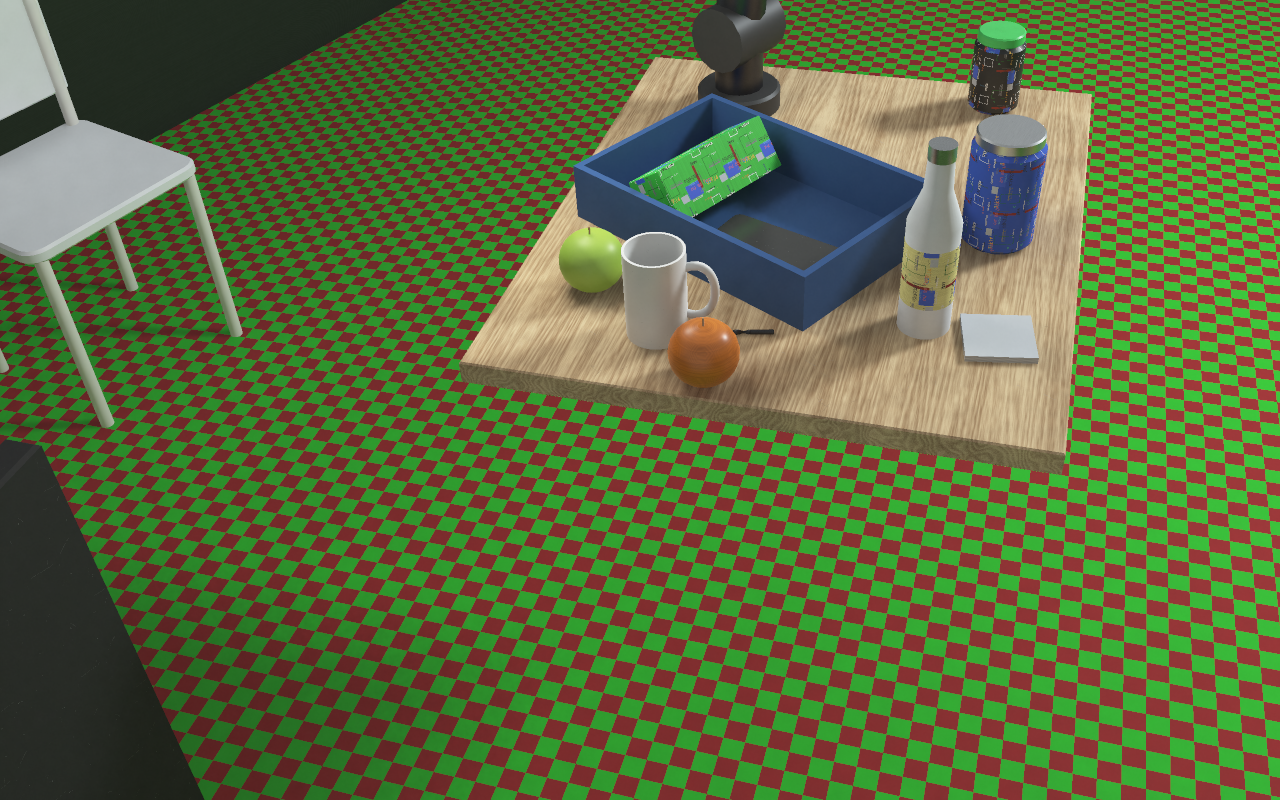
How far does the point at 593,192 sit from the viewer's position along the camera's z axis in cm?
165.2

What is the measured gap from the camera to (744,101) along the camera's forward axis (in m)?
1.853

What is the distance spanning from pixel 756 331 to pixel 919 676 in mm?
992

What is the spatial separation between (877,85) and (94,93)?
2.591m

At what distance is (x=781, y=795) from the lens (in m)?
2.066

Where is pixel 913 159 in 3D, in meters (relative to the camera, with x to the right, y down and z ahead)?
(0.373, -0.328, 1.774)

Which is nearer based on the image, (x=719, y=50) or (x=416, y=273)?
(x=719, y=50)

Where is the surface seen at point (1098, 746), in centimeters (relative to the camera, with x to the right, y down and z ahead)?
(74.3, 56.2, 210.7)

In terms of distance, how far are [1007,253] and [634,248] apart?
18.53 inches

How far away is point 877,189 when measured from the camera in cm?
164.3

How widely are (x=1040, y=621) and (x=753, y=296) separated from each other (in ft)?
3.628

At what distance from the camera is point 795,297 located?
1.469m

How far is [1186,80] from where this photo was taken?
12.626ft

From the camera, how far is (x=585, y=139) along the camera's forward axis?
3750 mm

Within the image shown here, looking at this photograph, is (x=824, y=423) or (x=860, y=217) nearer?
(x=824, y=423)

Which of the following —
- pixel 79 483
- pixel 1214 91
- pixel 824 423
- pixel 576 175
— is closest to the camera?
pixel 824 423

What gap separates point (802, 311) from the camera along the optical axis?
147.2 cm
